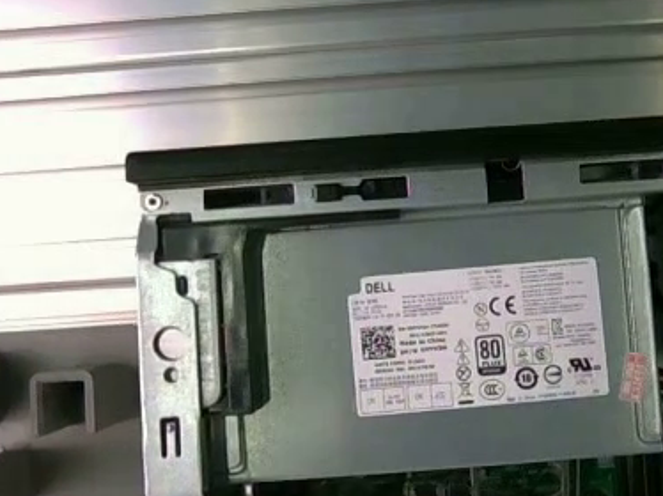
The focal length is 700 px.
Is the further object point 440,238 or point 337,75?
point 337,75

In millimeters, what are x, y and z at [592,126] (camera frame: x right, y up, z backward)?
(78, 36, -202)

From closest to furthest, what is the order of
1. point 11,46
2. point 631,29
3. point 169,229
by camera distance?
point 169,229
point 631,29
point 11,46

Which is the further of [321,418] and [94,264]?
[94,264]

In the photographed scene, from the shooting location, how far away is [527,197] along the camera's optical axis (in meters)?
0.20

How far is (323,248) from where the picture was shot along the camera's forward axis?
0.22 meters

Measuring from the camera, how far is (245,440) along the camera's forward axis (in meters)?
0.22

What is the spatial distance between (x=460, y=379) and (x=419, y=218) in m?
0.05

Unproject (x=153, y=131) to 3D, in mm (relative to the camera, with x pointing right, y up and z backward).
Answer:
(-96, 63, -393)

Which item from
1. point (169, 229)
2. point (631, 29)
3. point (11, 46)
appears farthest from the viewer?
point (11, 46)

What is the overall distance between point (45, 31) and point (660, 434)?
370 mm

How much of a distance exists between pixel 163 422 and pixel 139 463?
0.623 feet

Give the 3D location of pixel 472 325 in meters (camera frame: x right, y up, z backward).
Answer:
(0.043, -0.024, -0.213)

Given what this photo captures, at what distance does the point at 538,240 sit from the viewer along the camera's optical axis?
0.21 metres

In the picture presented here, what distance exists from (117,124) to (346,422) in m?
0.25

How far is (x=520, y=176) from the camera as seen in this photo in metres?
0.20

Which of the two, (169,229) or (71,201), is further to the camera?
(71,201)

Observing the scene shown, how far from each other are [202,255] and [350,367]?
56 millimetres

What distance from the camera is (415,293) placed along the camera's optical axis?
215 millimetres

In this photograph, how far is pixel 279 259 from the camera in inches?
8.63

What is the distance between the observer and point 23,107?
0.40m

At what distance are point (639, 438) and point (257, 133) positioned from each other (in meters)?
0.26

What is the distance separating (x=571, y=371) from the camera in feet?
0.69
